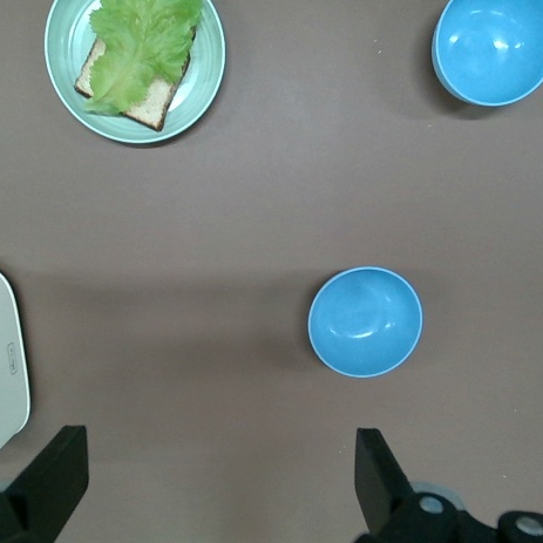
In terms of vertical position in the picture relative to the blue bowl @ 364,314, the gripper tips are further down.
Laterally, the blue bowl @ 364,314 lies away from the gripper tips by 15.1 centimetres to the right.
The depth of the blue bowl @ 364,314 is 57.6 centimetres.
